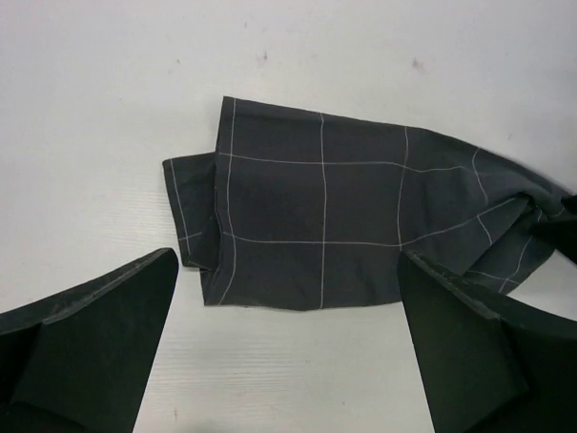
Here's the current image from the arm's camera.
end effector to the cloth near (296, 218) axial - 16.1 centimeters
